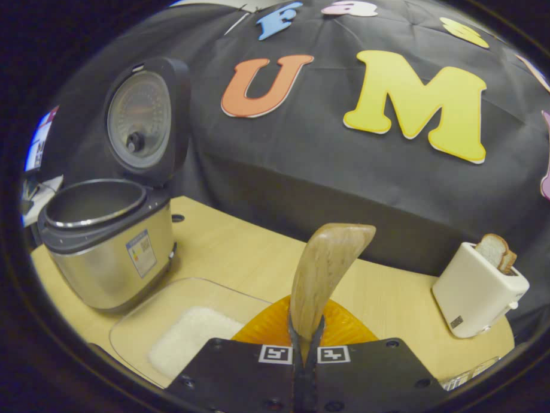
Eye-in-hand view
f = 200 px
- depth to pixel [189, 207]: 686 millimeters
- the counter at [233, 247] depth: 463 millimeters
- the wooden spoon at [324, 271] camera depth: 84 millimeters
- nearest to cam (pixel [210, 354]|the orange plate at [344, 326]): pixel [210, 354]
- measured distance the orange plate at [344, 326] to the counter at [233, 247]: 405 millimeters
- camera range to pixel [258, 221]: 646 millimeters
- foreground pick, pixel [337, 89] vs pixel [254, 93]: pixel [337, 89]
